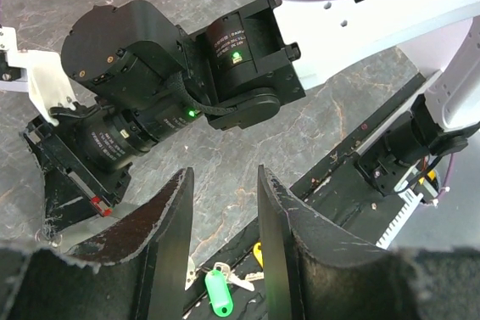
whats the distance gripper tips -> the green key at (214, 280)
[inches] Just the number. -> 11.6
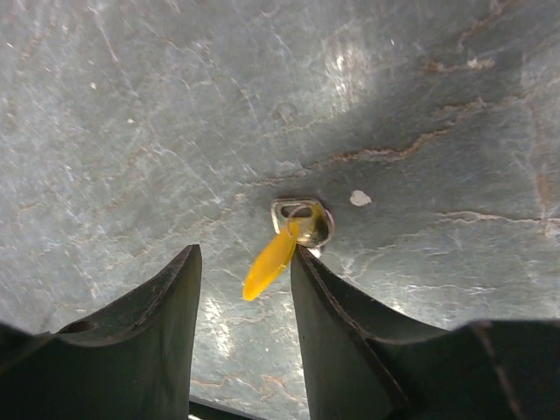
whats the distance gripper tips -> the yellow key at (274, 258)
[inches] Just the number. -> 0.5
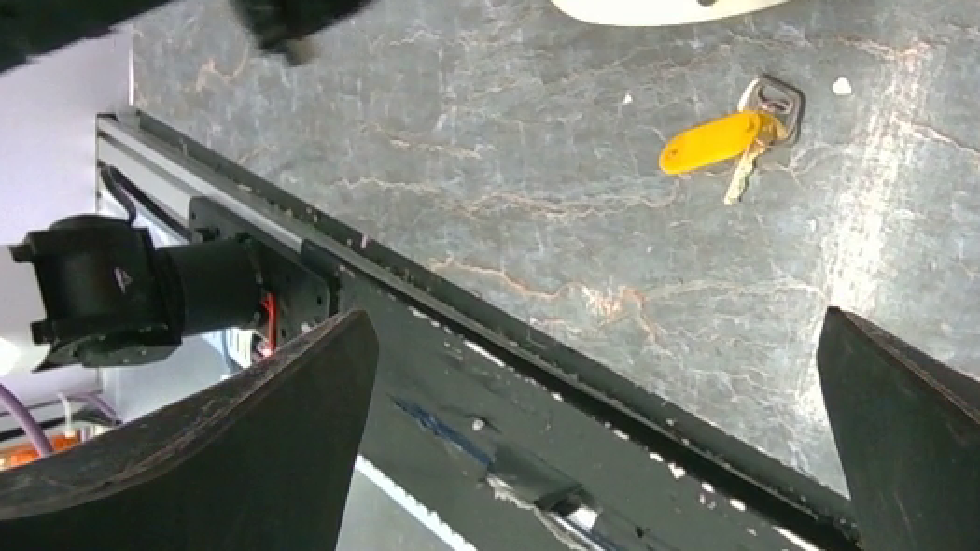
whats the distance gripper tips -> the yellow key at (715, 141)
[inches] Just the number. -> 7.1
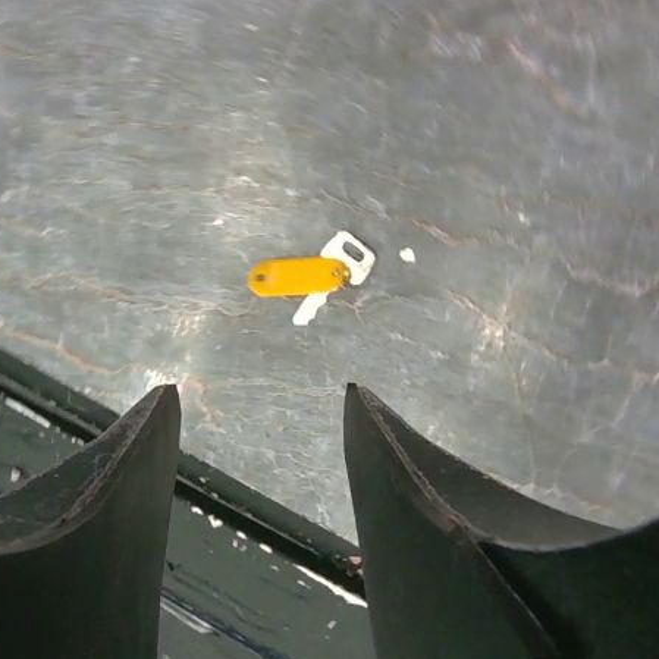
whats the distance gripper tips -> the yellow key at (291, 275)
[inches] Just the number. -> 6.8
